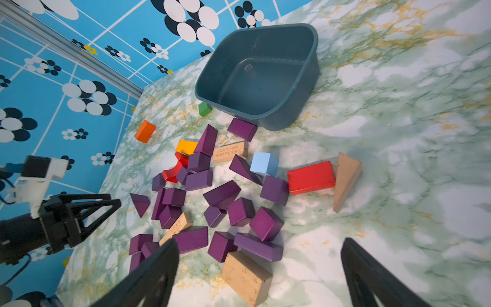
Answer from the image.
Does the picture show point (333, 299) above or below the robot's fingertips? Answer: Below
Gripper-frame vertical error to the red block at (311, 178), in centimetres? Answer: 5 centimetres down
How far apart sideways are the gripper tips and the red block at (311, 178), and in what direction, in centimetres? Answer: 7 centimetres to the right
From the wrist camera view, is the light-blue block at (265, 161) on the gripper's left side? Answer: No
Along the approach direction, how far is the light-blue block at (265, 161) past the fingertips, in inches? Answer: 6 inches
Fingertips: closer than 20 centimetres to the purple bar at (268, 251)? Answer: Yes
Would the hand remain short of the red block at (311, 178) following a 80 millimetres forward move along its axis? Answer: Yes
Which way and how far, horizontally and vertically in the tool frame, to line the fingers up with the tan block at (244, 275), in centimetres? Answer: 1 centimetre to the left, 13 centimetres down
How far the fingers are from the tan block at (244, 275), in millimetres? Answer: 147 millimetres
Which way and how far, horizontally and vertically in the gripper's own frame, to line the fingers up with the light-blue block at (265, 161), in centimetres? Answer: 1 centimetre to the right and 4 centimetres down
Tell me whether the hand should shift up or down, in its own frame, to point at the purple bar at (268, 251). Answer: Down
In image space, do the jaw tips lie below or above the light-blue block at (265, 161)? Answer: Below
